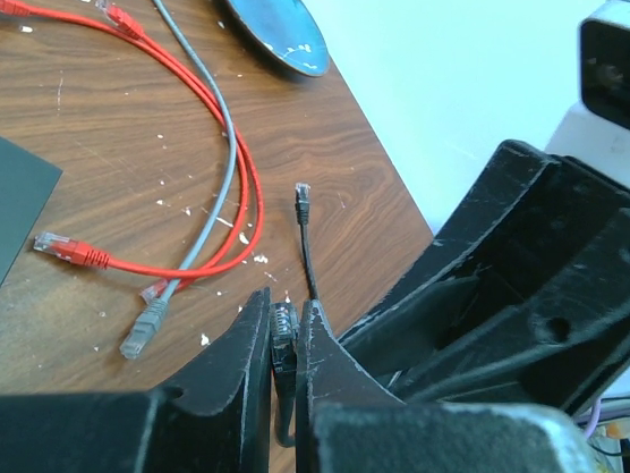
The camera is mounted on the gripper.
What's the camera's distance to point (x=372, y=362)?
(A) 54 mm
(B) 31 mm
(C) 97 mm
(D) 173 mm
D
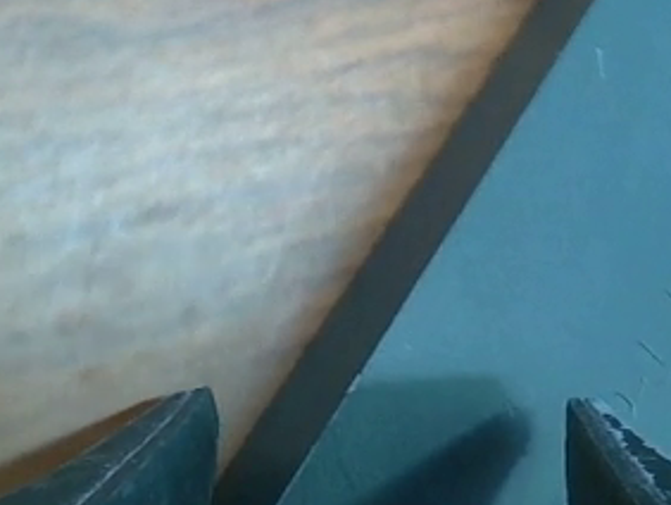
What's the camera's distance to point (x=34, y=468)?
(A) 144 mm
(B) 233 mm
A
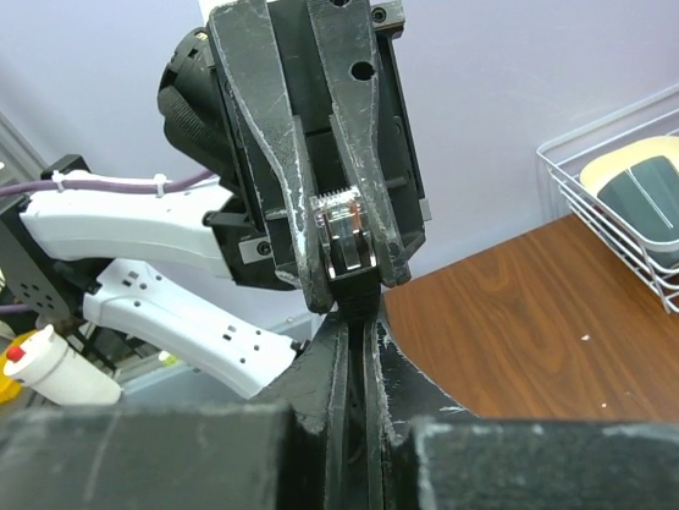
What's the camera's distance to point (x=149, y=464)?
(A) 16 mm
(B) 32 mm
B
